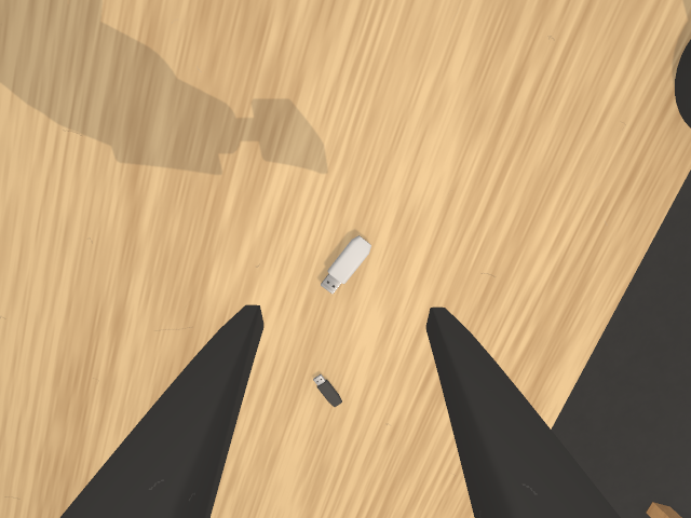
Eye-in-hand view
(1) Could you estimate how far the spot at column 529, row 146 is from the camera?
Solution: 21.9 cm, roughly.
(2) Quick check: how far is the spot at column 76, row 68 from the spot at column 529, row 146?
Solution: Straight line: 32.3 cm.
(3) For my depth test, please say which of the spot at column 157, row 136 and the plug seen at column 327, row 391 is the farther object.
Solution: The plug seen at column 327, row 391, it's more distant.
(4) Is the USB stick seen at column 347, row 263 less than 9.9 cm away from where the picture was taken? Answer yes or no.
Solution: no
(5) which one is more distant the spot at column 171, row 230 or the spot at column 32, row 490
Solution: The spot at column 32, row 490 is more distant.
